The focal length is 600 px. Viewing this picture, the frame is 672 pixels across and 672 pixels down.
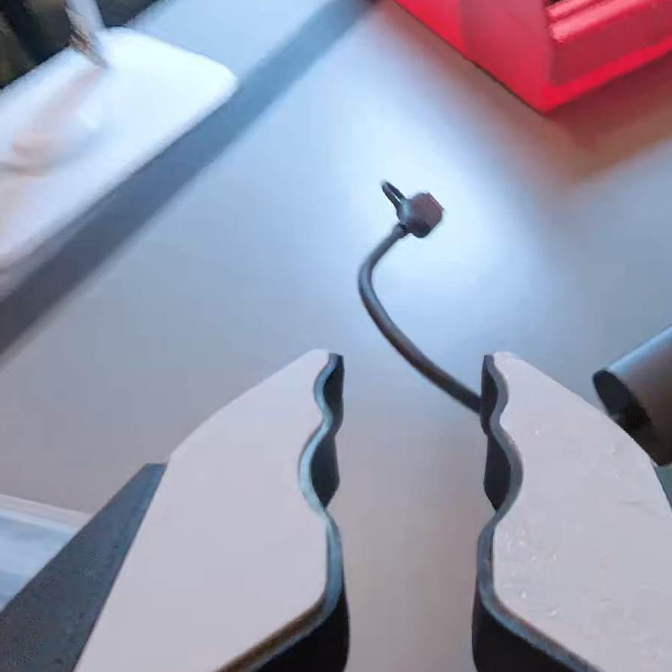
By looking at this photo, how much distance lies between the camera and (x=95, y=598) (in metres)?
0.074

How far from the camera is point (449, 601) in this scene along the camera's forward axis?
0.210 m

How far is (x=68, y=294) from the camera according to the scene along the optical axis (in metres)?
0.375

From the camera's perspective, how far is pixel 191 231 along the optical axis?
381 millimetres

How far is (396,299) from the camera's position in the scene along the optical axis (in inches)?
12.12

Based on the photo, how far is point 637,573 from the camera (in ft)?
0.225

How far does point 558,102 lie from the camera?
359 mm

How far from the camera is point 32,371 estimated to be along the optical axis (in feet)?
1.127

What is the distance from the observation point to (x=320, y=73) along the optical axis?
0.455 metres
